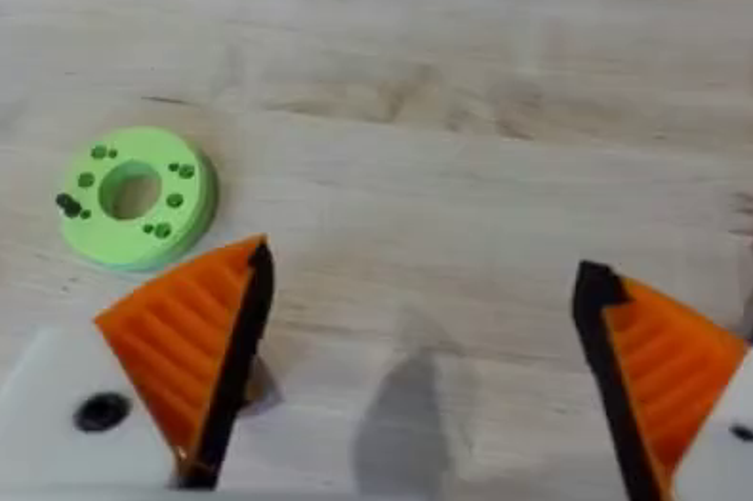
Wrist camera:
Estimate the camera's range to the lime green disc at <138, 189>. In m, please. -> 0.424 m.
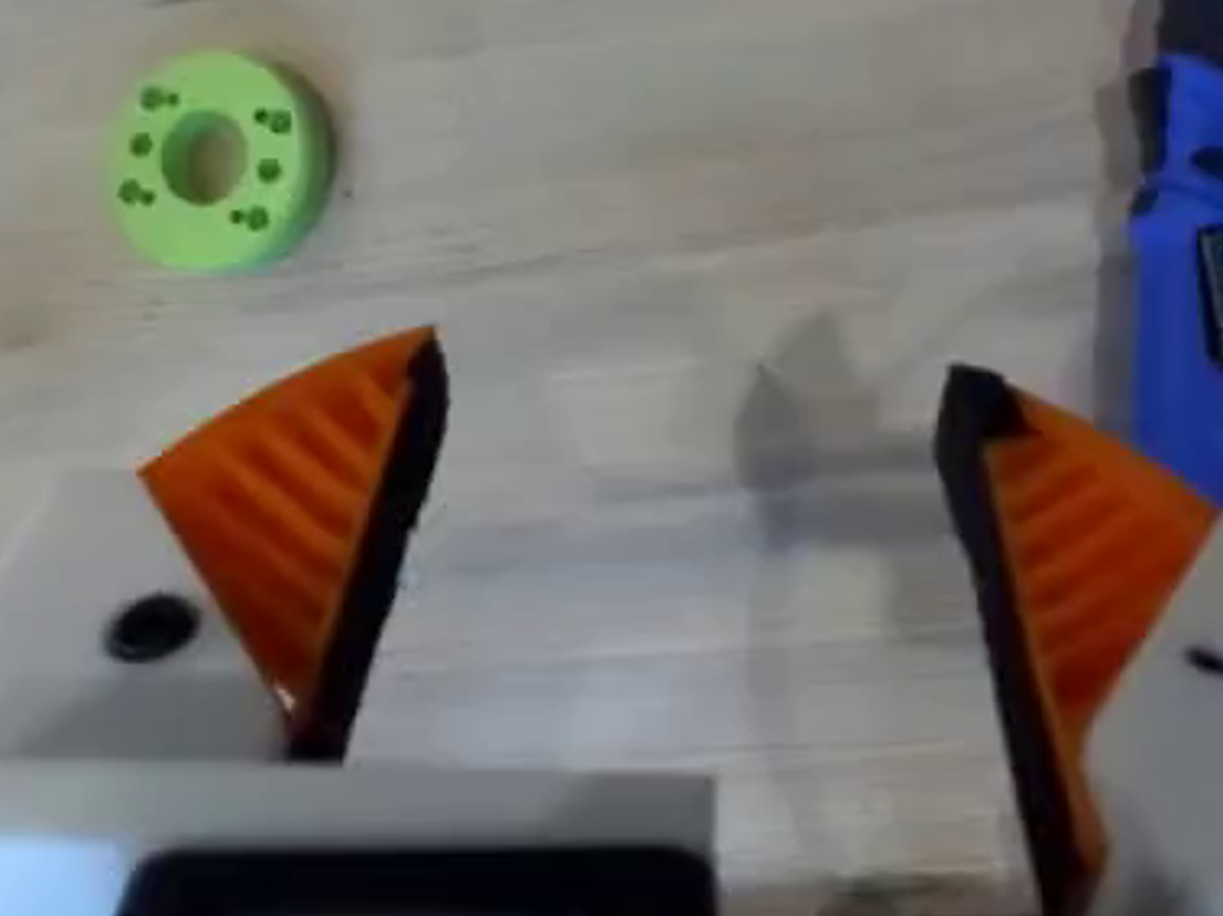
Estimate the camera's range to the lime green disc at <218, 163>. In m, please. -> 0.477 m.
